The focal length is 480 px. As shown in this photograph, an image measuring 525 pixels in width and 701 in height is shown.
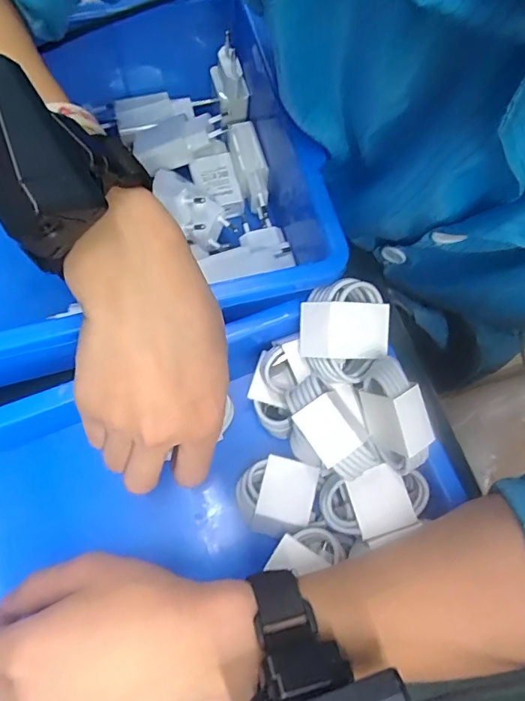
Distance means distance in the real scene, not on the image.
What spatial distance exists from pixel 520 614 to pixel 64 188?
0.264 metres

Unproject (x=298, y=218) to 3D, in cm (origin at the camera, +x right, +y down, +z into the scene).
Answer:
(2.9, -10.6, 38.7)

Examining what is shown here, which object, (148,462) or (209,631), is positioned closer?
(209,631)

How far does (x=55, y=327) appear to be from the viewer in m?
0.268

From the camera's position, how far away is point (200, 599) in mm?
228

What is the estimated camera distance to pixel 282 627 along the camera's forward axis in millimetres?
216

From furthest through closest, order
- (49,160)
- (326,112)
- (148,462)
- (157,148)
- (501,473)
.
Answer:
(501,473) → (157,148) → (326,112) → (148,462) → (49,160)

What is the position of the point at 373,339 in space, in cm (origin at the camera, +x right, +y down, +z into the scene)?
(6.9, -0.7, 29.6)

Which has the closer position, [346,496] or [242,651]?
[242,651]

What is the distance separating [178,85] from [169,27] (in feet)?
0.169

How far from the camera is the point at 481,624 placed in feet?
0.725

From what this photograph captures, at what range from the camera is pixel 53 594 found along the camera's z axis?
247 mm

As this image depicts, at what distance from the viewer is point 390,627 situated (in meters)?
0.222

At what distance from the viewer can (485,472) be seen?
72.8cm

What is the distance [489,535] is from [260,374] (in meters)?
0.165

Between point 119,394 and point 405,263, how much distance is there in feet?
0.806

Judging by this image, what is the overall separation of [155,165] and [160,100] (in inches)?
2.65

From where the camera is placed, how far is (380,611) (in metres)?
0.224

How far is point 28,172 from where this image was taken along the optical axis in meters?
0.161

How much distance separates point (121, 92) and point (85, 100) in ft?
0.098

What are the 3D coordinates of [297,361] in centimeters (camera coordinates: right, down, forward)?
(2.3, 0.7, 31.4)

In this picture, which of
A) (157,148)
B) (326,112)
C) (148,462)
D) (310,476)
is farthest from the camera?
(157,148)

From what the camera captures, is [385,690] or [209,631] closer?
[385,690]
